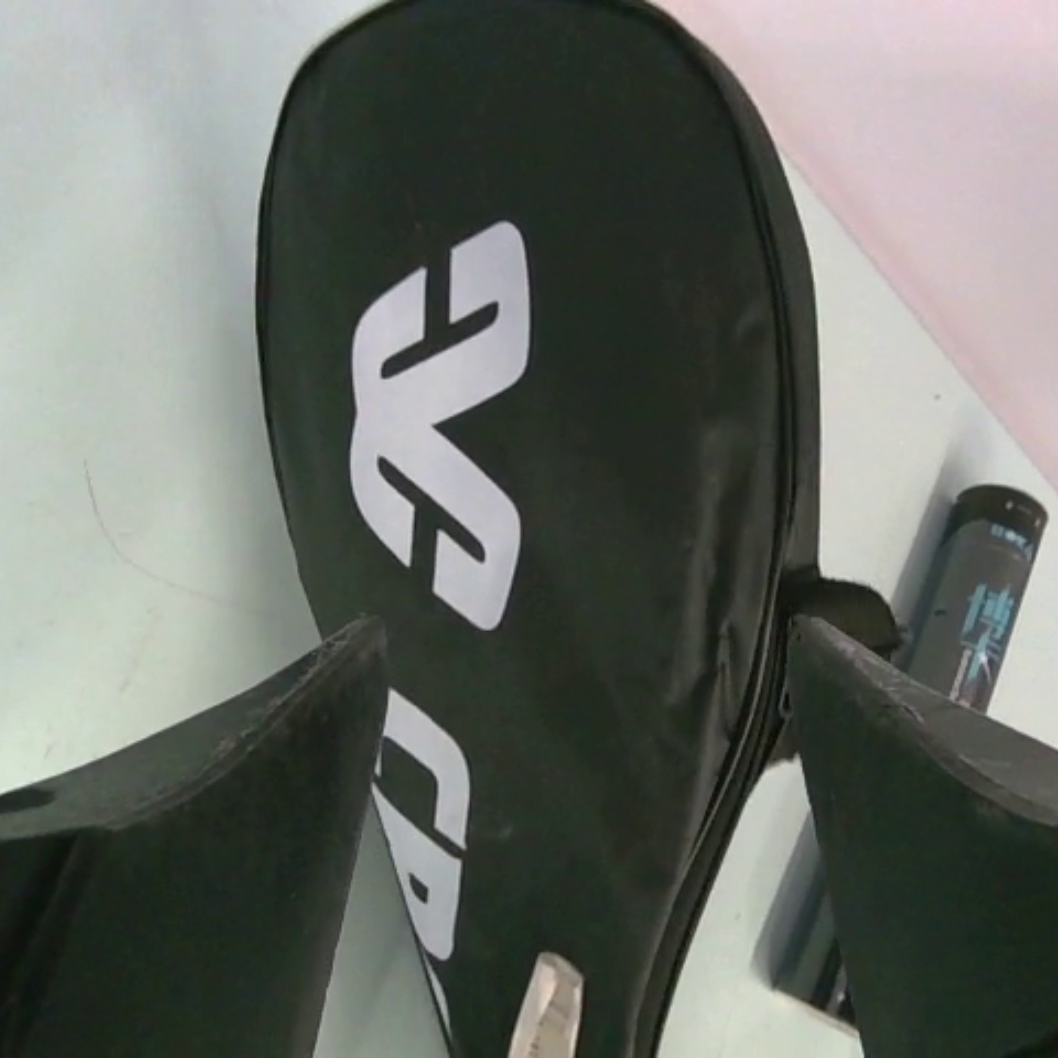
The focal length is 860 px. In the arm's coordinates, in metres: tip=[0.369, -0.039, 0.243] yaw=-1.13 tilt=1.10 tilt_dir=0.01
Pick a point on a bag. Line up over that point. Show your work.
Bag: at (538, 309)
Where the gripper would land: (213, 611)
Gap right in the image ≈ 0.034 m
Gap up in the image ≈ 0.081 m
Image right, in the arm's axes = (cos(yaw), sin(yaw)) = (cos(-1.13), sin(-1.13)) = (0.427, -0.904)
Image up, in the arm's axes = (-sin(yaw), cos(yaw)) = (0.904, 0.427)
Move = gap right × image right + gap up × image up = 0.034 × (0.427, -0.904) + 0.081 × (0.904, 0.427) = (0.088, 0.004) m
Target = tip + move = (0.369, -0.039) + (0.088, 0.004) = (0.457, -0.035) m
Distance to move = √(0.088² + 0.004²) = 0.088 m
Lined up to begin with (within 0.02 m)? 0.088 ≥ 0.02, so no
